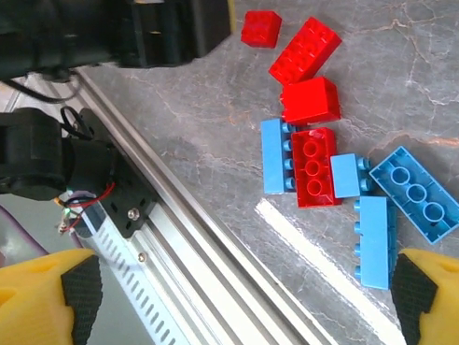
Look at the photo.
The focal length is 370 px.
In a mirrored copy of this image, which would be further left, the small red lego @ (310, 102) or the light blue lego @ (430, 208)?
the light blue lego
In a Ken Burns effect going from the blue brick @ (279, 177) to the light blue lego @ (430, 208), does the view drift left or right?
right
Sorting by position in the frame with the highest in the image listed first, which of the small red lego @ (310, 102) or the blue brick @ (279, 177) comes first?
the small red lego
